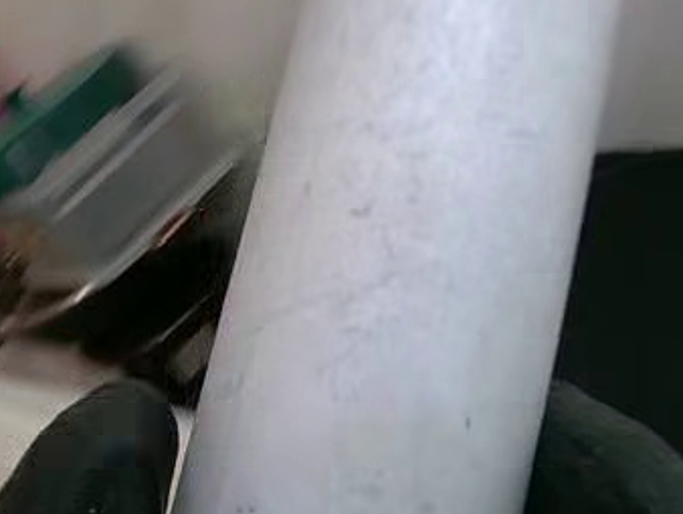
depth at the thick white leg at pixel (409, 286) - 7.5 cm
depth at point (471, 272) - 7.6 cm
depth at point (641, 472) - 7.2 cm
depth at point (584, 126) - 8.6 cm
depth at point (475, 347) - 7.6 cm
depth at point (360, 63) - 8.0 cm
